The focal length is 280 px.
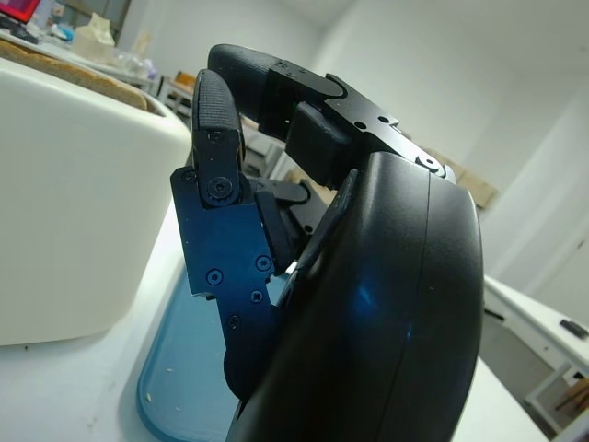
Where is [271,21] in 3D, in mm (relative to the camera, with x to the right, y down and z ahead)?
(-158, -1966, 2778)

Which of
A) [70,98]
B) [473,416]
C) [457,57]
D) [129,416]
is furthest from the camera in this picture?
[457,57]

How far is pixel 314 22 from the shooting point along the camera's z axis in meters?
2.838

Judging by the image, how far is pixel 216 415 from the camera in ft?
0.569

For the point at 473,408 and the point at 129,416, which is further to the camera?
the point at 473,408

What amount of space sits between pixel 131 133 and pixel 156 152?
1.6cm

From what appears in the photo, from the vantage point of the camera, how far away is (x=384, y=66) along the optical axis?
109.47 inches

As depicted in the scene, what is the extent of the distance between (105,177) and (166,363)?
129mm

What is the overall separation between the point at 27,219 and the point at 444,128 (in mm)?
3583

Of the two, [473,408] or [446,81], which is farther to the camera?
[446,81]

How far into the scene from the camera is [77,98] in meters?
0.116

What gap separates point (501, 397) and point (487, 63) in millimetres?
3531

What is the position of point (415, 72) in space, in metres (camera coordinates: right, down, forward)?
(1.312, -1.478, 2.817)

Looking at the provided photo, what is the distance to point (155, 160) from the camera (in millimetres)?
150

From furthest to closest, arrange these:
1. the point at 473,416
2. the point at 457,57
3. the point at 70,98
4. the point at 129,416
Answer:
the point at 457,57
the point at 473,416
the point at 129,416
the point at 70,98

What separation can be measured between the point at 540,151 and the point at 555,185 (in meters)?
0.341

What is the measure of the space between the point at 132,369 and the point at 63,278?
7.3cm

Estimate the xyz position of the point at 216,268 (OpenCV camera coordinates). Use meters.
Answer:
(-0.018, 0.013, 0.073)

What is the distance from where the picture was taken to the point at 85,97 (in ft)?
0.385

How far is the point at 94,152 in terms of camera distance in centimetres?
13.1

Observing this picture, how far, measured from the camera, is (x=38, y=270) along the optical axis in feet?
0.481

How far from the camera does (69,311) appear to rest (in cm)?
16.8

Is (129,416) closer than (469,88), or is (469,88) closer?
(129,416)
